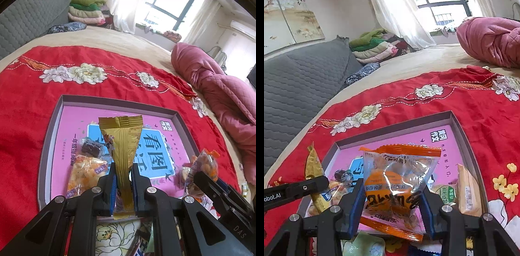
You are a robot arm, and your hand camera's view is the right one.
> Guess how far the tan packet at <468, 190> is from the lens. Give it in inches. Return JSON.
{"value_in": 5.0}
> Say the depth of the grey headboard at <278, 81>. Give it in inches. Return JSON.
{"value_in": 25.9}
> From the camera, how far is pixel <436, 134>? Give it in inches. Return JSON.
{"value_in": 11.0}
> I'm trying to figure out if pixel <386, 111> or pixel <413, 163> is closer to the camera. Which? Return JSON.
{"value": "pixel <413, 163>"}
